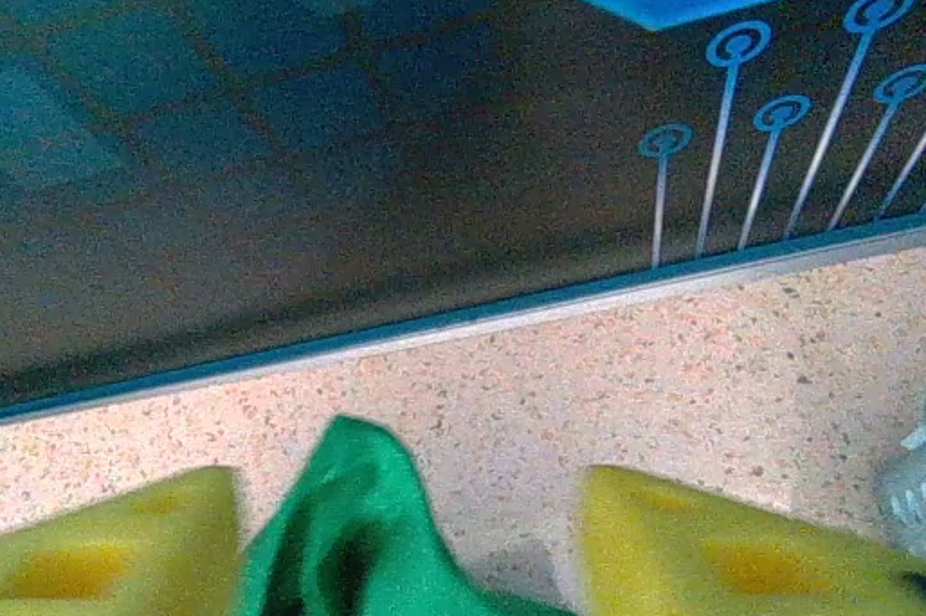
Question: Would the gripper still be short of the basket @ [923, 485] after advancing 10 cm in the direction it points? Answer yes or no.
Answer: No.

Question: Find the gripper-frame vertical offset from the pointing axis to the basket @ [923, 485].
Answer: Move 7.8 cm down.

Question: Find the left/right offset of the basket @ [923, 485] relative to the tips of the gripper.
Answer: About 14.7 cm right.

